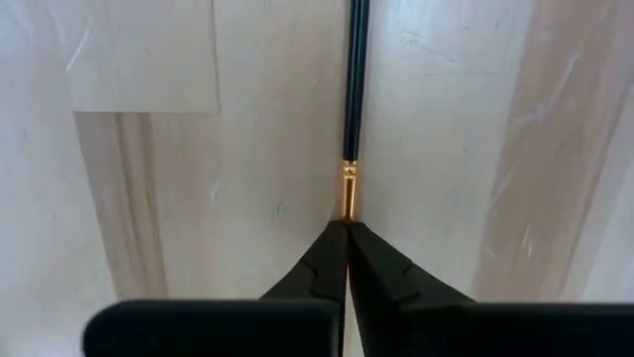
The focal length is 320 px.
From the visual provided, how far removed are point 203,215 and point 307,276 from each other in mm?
52

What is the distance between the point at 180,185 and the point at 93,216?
32 mm

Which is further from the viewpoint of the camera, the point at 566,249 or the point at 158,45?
the point at 566,249

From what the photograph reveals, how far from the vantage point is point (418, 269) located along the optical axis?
0.071 meters

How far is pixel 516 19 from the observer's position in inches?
3.39

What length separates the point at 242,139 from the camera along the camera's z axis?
97mm

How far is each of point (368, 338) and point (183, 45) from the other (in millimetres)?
91

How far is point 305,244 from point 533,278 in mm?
84

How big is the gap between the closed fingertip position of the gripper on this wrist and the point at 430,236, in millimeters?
28

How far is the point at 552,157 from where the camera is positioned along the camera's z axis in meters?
0.100

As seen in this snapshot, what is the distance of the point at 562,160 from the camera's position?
0.330 ft

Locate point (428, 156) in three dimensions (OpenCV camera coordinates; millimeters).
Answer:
(34, -7, 99)

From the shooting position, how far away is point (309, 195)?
10.3 centimetres

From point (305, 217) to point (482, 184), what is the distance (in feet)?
0.190

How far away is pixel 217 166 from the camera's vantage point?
3.92 inches

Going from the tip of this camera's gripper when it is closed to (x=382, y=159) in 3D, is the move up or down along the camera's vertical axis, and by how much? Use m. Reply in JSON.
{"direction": "up", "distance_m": 0.025}

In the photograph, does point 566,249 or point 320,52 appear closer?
point 320,52

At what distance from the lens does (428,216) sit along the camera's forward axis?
4.20 inches

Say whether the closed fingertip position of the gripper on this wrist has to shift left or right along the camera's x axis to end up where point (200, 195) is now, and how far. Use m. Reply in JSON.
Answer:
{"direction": "left", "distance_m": 0.048}

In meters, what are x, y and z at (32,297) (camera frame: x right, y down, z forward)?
(-0.103, 0.042, 0.116)

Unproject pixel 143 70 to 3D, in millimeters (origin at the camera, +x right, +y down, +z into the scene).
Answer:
(-49, -31, 90)

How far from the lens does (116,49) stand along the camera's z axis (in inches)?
3.45

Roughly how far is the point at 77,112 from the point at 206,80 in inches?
1.56

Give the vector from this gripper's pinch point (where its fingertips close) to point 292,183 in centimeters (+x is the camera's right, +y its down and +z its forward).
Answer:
(-1.8, -1.7, -0.7)
